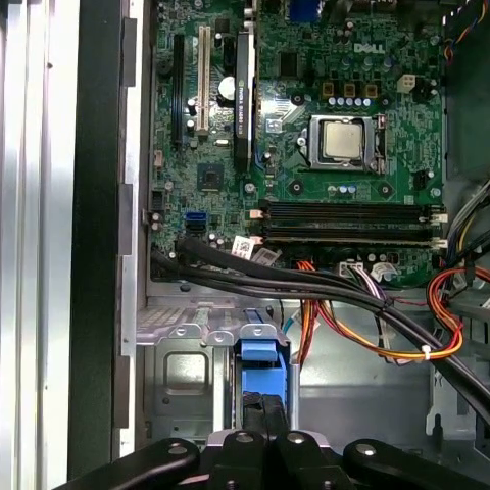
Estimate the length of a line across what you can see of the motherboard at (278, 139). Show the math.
Real span: about 24.5 cm
Edges: (152, 135), (442, 145)
Span in pixels = sqrt((442 - 152)^2 + (145 - 135)^2) = 290 px
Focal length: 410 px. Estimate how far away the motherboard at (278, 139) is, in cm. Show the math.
Distance = focal length * real span / span in pixels = 410 * 24.5 / 290 = 34.6 cm
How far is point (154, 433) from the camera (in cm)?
33.6
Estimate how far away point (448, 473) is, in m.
0.095
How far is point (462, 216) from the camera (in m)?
0.329
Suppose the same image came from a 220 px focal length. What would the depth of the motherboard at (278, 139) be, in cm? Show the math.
Distance = focal length * real span / span in pixels = 220 * 24.5 / 290 = 18.6 cm
